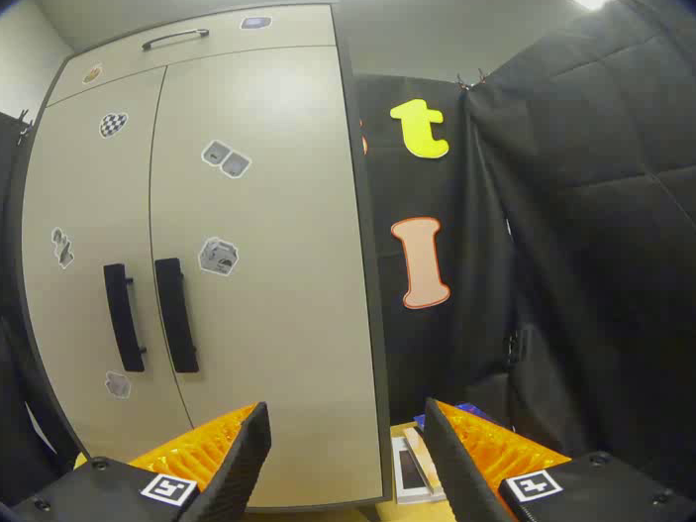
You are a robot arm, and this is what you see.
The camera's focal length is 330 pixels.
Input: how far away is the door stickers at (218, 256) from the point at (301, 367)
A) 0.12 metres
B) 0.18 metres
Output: B)
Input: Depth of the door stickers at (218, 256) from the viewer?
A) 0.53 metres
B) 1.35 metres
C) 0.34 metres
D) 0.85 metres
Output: C)
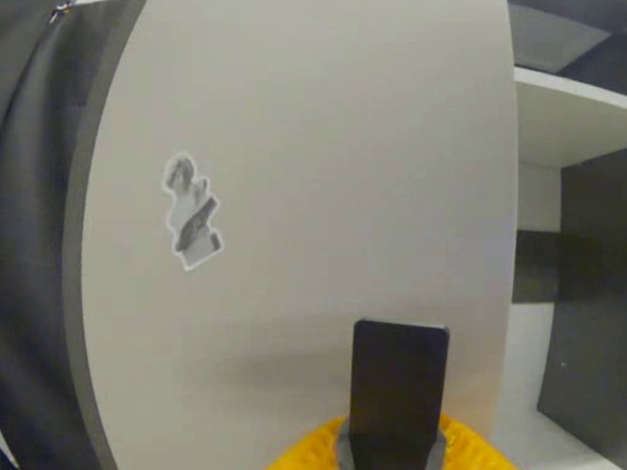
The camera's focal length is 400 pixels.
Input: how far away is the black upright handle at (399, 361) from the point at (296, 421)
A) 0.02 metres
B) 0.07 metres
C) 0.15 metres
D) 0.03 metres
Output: B)
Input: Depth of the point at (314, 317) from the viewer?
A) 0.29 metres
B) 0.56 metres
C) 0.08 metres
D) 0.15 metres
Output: D)
